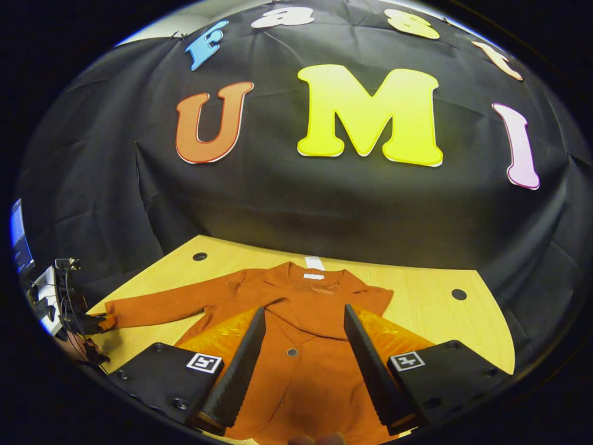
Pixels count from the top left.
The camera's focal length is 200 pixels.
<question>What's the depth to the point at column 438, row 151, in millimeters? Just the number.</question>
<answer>352</answer>
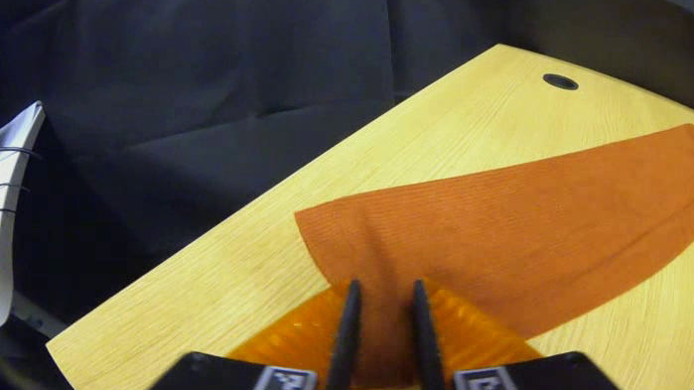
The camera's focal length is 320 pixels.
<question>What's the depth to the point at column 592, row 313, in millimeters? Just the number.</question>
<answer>122</answer>
